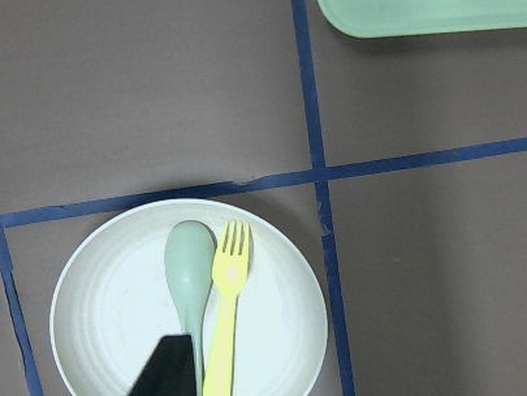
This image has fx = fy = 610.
Sideways distance, fingertips to the fork at (x=230, y=267), in centimetres?
=> left: 9.8
Check: the plate at (x=111, y=311) lies to the left of the end effector? (yes/no)
=> yes
Advance the TCP 16 cm along its approach direction: would it remain short of the fork at (x=230, y=267)? (yes/no)
=> yes
Compute the distance along the gripper's forward axis from the finger tips to the plate at (x=111, y=311). (Unit: centimetres) Just the number.
=> 31.7
